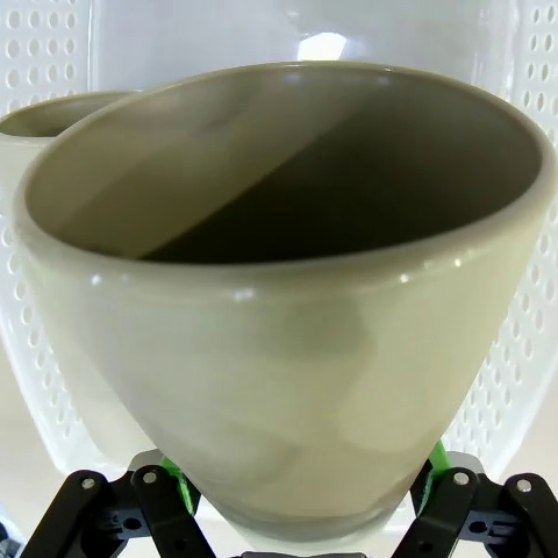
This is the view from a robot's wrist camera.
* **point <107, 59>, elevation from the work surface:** 0 mm
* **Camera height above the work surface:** 182 mm
